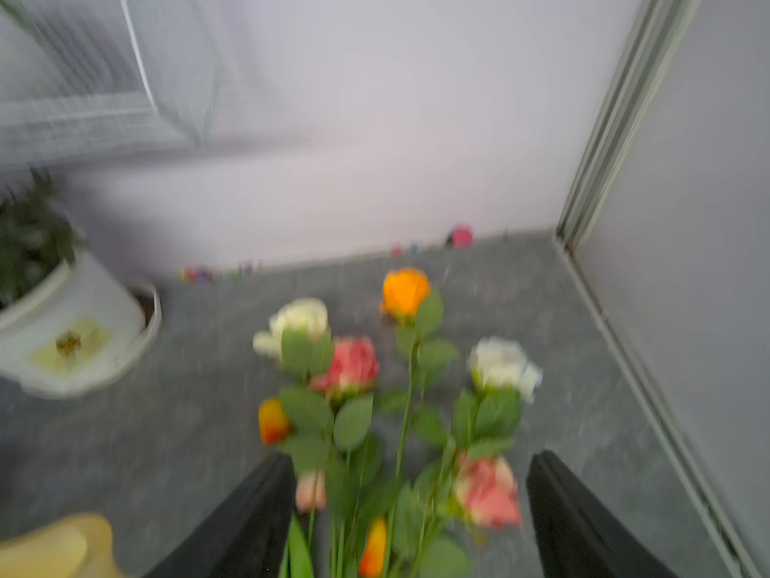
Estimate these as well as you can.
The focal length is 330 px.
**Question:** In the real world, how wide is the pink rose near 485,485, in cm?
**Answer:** 5.6 centimeters

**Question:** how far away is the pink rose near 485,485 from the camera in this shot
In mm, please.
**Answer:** 294 millimeters.

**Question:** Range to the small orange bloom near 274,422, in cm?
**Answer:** Around 35.7 centimeters.

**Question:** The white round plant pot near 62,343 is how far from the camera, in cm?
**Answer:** The white round plant pot near 62,343 sits about 36.2 centimeters away.

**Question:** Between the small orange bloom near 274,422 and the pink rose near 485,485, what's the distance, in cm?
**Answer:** approx 22.6 centimeters

